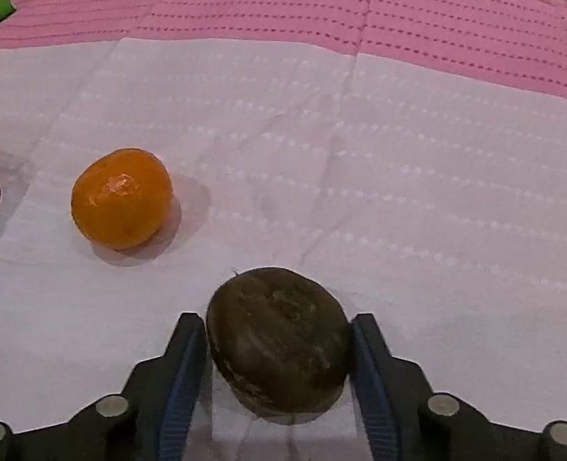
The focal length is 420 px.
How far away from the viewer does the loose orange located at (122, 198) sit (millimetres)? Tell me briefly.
Depth: 129 millimeters.
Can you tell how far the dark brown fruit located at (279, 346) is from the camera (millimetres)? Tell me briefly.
The camera is 96 millimeters from the dark brown fruit located at (279, 346).
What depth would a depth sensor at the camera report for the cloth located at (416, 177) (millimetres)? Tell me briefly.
160 millimeters.
